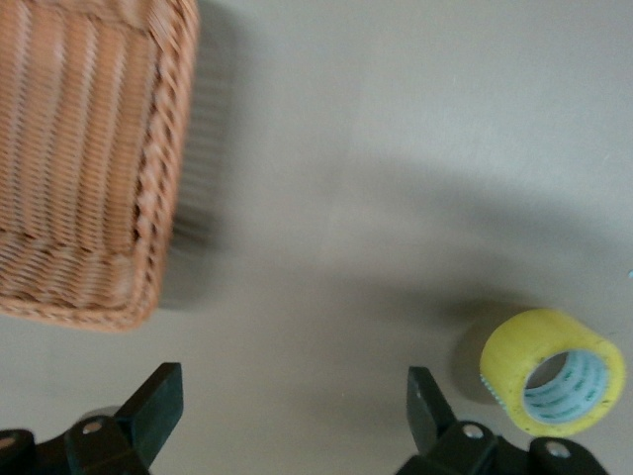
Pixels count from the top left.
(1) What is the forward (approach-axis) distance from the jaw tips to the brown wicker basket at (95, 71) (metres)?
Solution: ~0.126 metres
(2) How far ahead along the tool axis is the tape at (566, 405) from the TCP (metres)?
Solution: ~0.192 metres
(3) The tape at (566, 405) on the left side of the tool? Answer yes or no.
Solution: no
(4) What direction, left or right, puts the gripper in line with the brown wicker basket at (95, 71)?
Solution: left
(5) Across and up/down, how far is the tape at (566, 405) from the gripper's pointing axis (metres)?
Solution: 0.247 metres right, 0.112 metres down
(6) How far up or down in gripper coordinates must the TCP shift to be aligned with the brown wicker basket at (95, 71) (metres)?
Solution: 0.175 metres up
